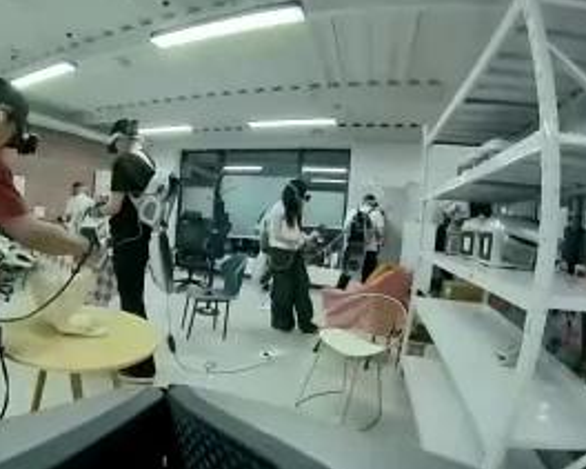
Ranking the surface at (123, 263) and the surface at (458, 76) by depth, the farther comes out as the surface at (458, 76).
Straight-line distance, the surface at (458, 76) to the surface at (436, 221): 233 cm.
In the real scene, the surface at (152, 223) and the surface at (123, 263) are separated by 33 cm, point to point.
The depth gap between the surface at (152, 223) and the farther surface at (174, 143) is 324 cm.
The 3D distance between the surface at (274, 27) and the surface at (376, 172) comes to 320 cm.
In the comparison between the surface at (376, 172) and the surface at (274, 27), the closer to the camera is the surface at (274, 27).
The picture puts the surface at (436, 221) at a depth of 542 cm.
